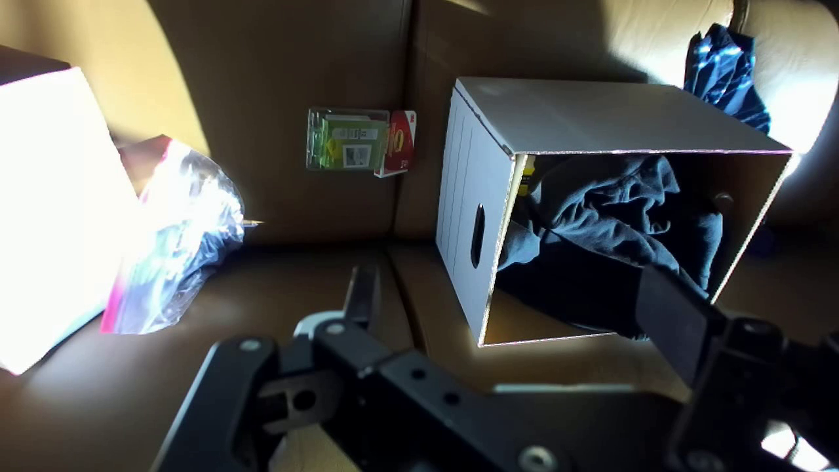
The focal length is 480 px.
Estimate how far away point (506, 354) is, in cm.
72.9
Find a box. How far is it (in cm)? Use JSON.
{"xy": [520, 118], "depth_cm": 62.4}
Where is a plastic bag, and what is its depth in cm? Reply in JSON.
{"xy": [191, 230], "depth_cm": 69.1}
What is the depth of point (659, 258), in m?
0.693
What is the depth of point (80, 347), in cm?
61.9
